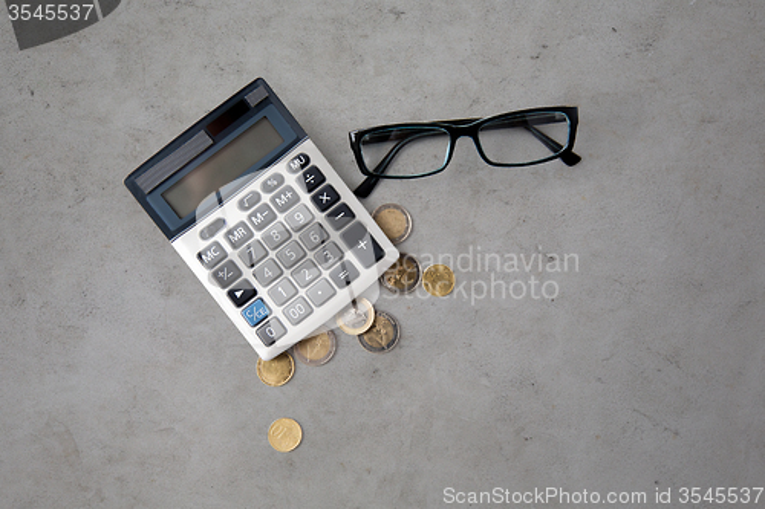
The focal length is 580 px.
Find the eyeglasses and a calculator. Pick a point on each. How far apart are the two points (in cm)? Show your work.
Eyeglasses: at (444, 135), depth ≈ 37.2 cm
Calculator: at (263, 219), depth ≈ 34.4 cm
Offset in the image plane ≈ 12.4 cm
Depth offset = 37.2 − 34.4 = 2.8 cm
Distance = √(offset in the image plane² + depth offset²) = √(12.4² + 2.8²) = 12.7 cm
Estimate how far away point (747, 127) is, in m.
0.373
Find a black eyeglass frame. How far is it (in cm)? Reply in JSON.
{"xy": [472, 133], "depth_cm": 35.6}
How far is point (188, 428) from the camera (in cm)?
37.3
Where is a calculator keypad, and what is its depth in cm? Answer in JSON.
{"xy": [286, 248], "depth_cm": 34.3}
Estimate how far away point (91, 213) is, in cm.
37.8
